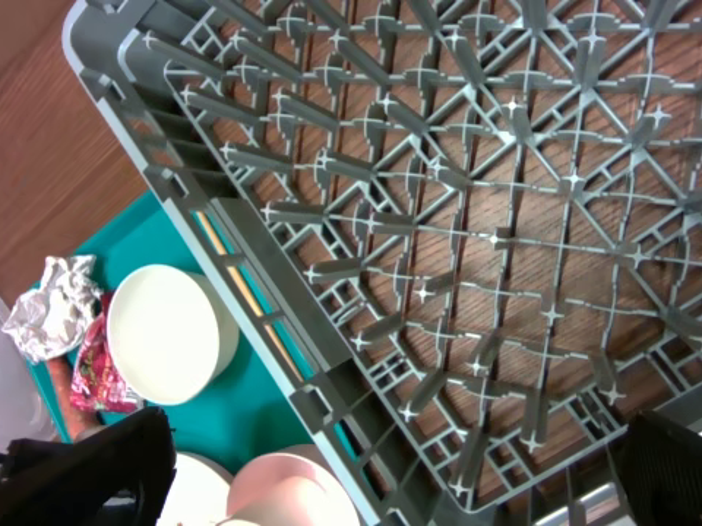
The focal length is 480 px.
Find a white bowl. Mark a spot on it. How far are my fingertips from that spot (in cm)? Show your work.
Where the fingertips would meet: pixel (395, 434), depth ~ 9.5 cm
White bowl: pixel (171, 323), depth ~ 39.9 cm
Ahead = object depth - fingertip depth = 39.9 - 9.5 = 30.4 cm
Right of the fingertips ~ -19.0 cm
Down from the fingertips ~ 1.8 cm
Straight-line distance = sqrt(ahead**2 + right**2 + down**2) = sqrt(30.4**2 + (-19.0)**2 + 1.8**2) = 35.9 cm
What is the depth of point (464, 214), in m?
0.36
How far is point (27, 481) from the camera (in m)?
0.06
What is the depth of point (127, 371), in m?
0.41
